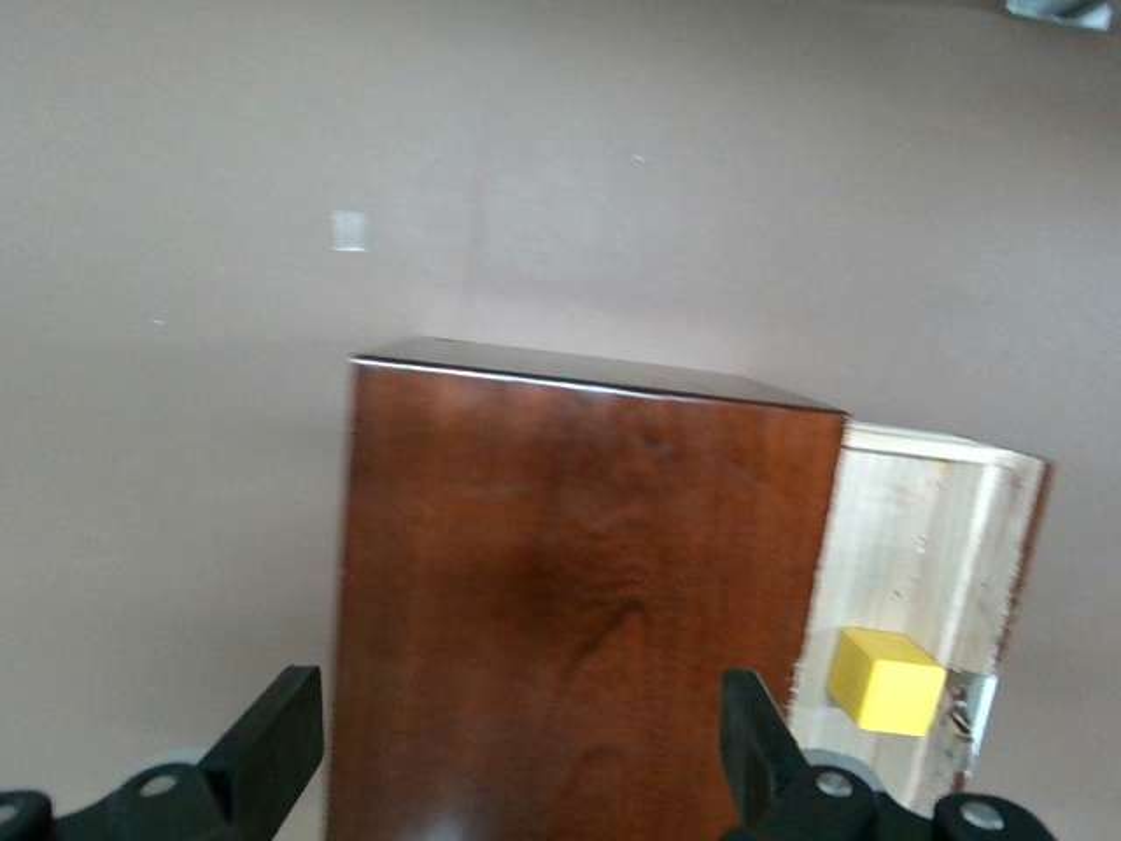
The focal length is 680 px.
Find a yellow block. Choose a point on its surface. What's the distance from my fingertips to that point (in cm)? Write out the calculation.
Where the fingertips would meet: at (523, 684), depth ≈ 16.4 cm
Yellow block: at (885, 682), depth ≈ 42.9 cm
Ahead = object depth − fingertip depth = 42.9 − 16.4 = 26.5 cm
Right of the fingertips ≈ 21.4 cm
Down from the fingertips ≈ 10.0 cm
Straight-line distance = √(ahead² + right² + down²) = √(26.5² + 21.4² + 10.0²) = 35.5 cm
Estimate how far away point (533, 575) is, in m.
0.357
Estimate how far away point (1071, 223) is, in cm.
55.3
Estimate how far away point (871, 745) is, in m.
0.487
